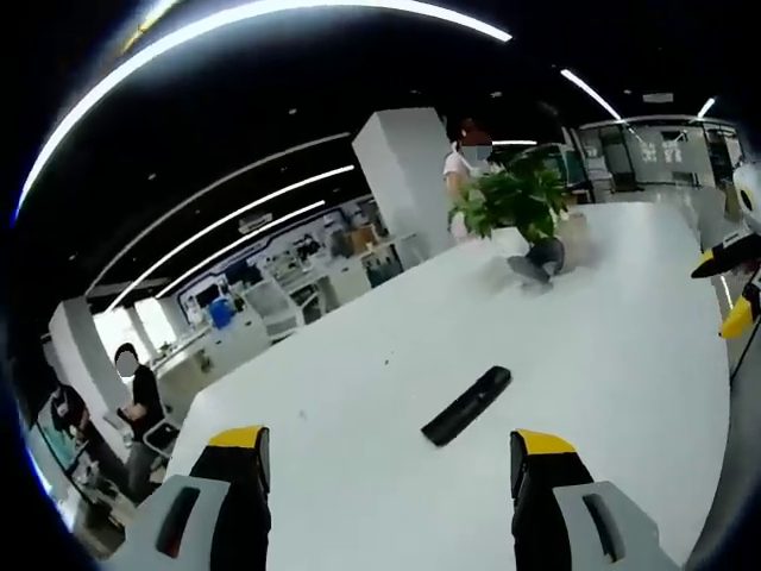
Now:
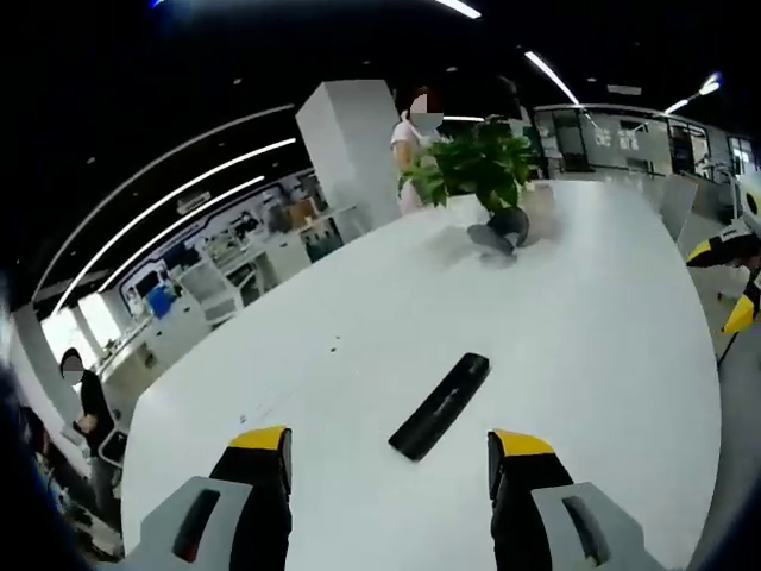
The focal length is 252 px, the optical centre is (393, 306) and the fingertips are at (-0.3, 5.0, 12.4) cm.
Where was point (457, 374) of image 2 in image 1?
[484, 382]
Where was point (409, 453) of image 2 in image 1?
[438, 441]
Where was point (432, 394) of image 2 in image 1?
[461, 397]
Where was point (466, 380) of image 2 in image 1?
[491, 387]
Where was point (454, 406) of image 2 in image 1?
[479, 406]
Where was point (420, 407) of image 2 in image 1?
[450, 406]
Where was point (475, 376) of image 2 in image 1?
[498, 385]
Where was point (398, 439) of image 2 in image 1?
[430, 429]
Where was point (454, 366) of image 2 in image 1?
[482, 376]
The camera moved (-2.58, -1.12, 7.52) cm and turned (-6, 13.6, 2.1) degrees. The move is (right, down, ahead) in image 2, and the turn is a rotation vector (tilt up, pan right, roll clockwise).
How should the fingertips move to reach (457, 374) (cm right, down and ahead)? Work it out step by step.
Same point in image 1: (484, 382)
Lens distortion: too large to triangulate
Depth by eye ≈ 28.2 cm
Right of the camera ≈ 7.5 cm
Down from the camera ≈ 8.0 cm
From the fingertips = (right, down, depth) − fingertips = (7.5, 8.0, 28.2) − (-0.3, 5.0, 12.4) = (7.8, 3.0, 15.8) cm
Would closing now pinch that exact spot? no
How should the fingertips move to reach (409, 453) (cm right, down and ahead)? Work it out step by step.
Same point in image 1: (438, 441)
Lens distortion: large, but it has little effect on this depth
With the camera's turn undone = (438, 441) rotated by (6, -13.6, -2.1) degrees = (381, 406)
Parallax in y = 406 − 453 = -47 px
Pixels from centre = 406 − 306 = 100 px
Depth = (focal length × move down − pixels from centre × move ahead) / parallax = (252 × (-1.12) − 100 × 7.52) / (-47) = (-282.24 − 752) / (-47) = -1034.24 / (-47) = 22.0 cm
Right of the camera ≈ 1.6 cm
Down from the camera ≈ 14.7 cm
From the fingertips = (right, down, depth) − fingertips = (1.6, 14.7, 22.0) − (-0.3, 5.0, 12.4) = (1.9, 9.7, 9.6) cm
Would closing now pinch that exact spot? no
